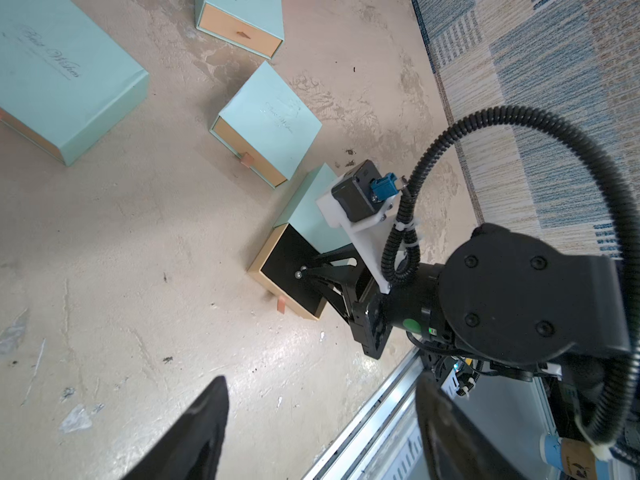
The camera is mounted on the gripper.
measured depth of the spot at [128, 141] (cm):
23.6
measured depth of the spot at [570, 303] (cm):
11.8
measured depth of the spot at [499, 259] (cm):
13.4
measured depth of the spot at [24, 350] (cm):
18.4
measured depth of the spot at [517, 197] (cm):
60.7
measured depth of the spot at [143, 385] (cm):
22.1
